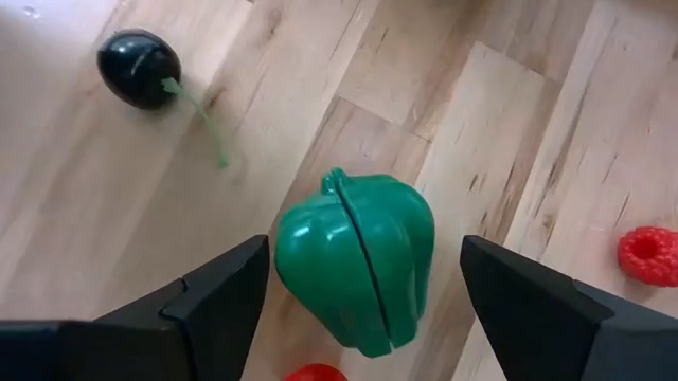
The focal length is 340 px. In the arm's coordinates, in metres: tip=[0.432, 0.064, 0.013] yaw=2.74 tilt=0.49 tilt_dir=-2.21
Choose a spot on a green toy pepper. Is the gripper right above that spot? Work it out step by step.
Green toy pepper: at (354, 247)
Spot straight below the gripper: (372, 253)
Offset right in the picture ≈ -0.009 m
Offset up in the picture ≈ 0.003 m
Picture right, in the arm's axes = (cos(yaw), sin(yaw)) = (cos(2.74), sin(2.74)) = (-0.920, 0.391)
Picture up, in the arm's axes = (-sin(yaw), cos(yaw)) = (-0.391, -0.920)
Move = offset right × picture right + offset up × picture up = -0.009 × (-0.920, 0.391) + 0.003 × (-0.391, -0.920) = (0.007, -0.006) m
Goal = tip + move = (0.432, 0.064) + (0.007, -0.006) = (0.439, 0.058) m
Distance to move = √(0.007² + (-0.006)²) = 0.009 m
Lined up (within 0.02 m)? 0.009 < 0.02, so yes
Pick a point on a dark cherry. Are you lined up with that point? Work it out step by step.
Dark cherry: at (138, 59)
Spot straight below the gripper: (372, 253)
Offset right in the picture ≈ -0.075 m
Offset up in the picture ≈ 0.062 m
Picture right, in the arm's axes = (cos(yaw), sin(yaw)) = (cos(2.74), sin(2.74)) = (-0.920, 0.391)
Picture up, in the arm's axes = (-sin(yaw), cos(yaw)) = (-0.391, -0.920)
Move = offset right × picture right + offset up × picture up = -0.075 × (-0.920, 0.391) + 0.062 × (-0.391, -0.920) = (0.045, -0.086) m
Goal = tip + move = (0.432, 0.064) + (0.045, -0.086) = (0.477, -0.022) m
Distance to move = √(0.045² + (-0.086)²) = 0.097 m
Lined up (within 0.02 m)? 0.097 ≥ 0.02, so no
